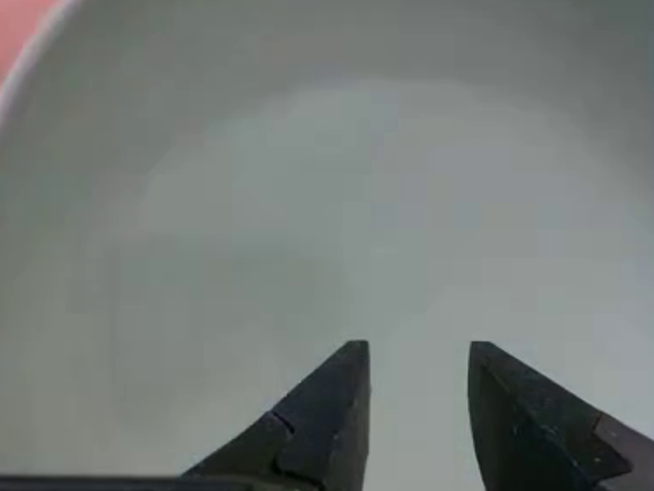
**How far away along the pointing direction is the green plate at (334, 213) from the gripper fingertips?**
The green plate at (334, 213): 4.9 cm.

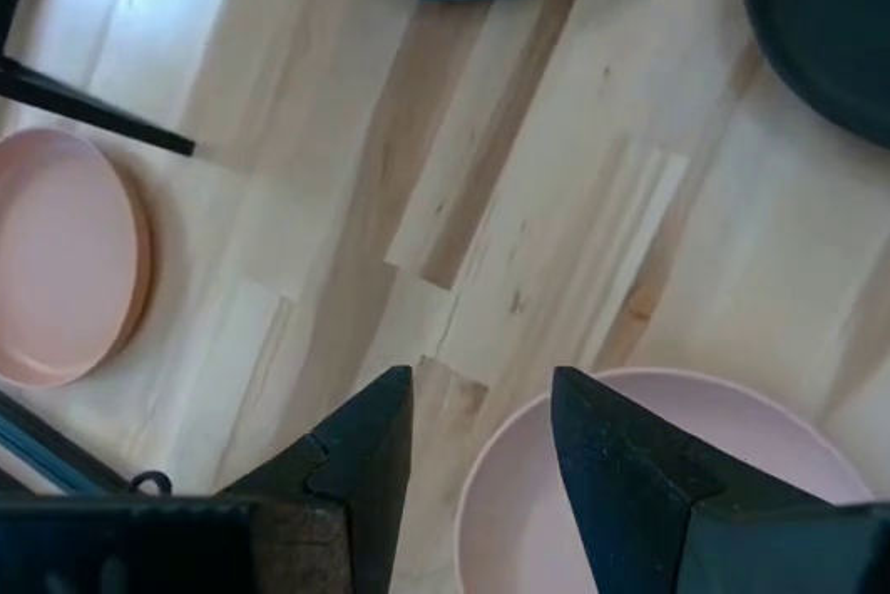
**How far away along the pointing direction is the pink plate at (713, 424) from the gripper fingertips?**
The pink plate at (713, 424): 13.0 cm.

